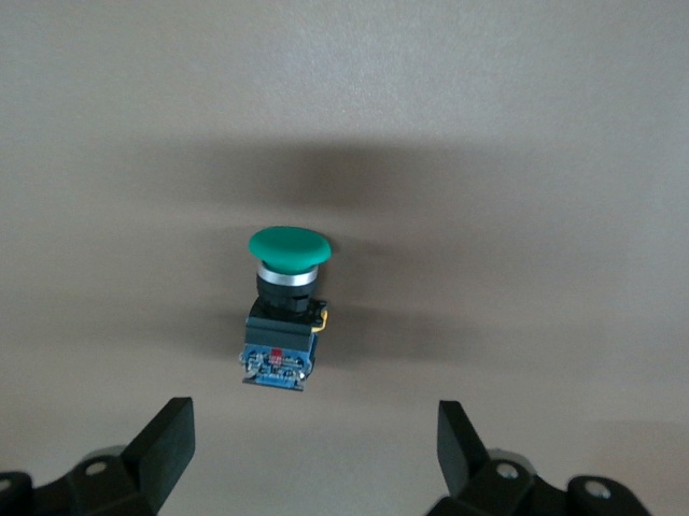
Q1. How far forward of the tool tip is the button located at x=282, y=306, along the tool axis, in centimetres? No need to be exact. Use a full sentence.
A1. The approach depth from the fingertips to the button located at x=282, y=306 is about 4 centimetres.

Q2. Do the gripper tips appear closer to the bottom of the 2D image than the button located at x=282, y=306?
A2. Yes.

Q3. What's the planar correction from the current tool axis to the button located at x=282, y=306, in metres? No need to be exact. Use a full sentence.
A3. To center the button located at x=282, y=306 on the tool axis, the gripper moves 0.02 metres to the left and 0.03 metres up.

